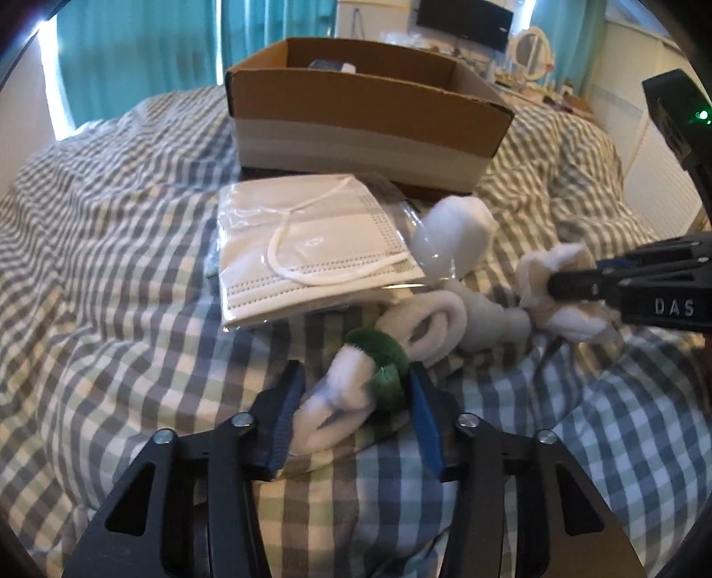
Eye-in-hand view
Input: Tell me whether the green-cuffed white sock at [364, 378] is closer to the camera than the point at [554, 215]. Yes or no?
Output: yes
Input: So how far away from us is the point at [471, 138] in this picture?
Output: 17.0 centimeters
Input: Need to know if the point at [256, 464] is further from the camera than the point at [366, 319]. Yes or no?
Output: no
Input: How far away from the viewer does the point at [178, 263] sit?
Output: 14.3 centimeters
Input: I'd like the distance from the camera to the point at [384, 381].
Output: 10.1 centimeters
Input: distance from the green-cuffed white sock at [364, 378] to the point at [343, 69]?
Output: 26.0 centimeters
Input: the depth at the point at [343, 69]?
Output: 18.9 centimeters
